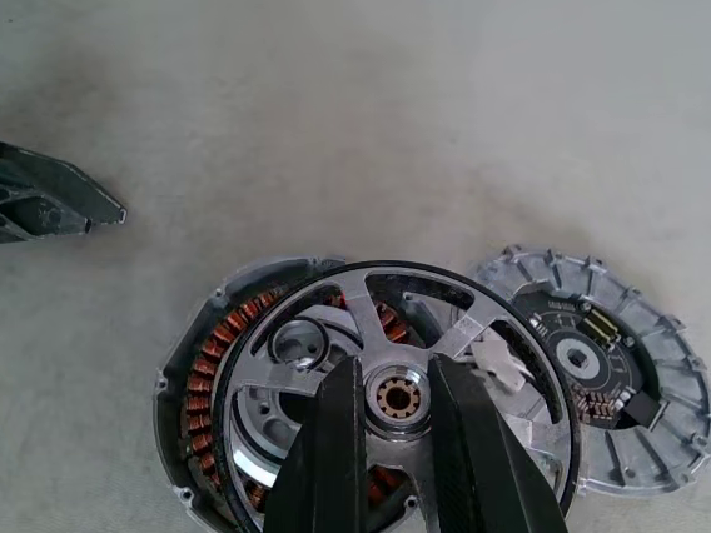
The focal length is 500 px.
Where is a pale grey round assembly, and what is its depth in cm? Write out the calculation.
Pixel: (650, 412)
Edge pixels: (551, 250), (675, 489)
Apparent size = √((675 − 551)² + (489 − 250)²) = 269 px
Actual size ≈ 9.0 cm
Distance = focal length × actual size ÷ apparent size = 500 × 9.0 ÷ 269 = 16.7 cm
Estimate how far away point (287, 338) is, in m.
0.109
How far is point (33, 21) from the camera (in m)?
0.277
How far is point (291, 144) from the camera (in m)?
0.229
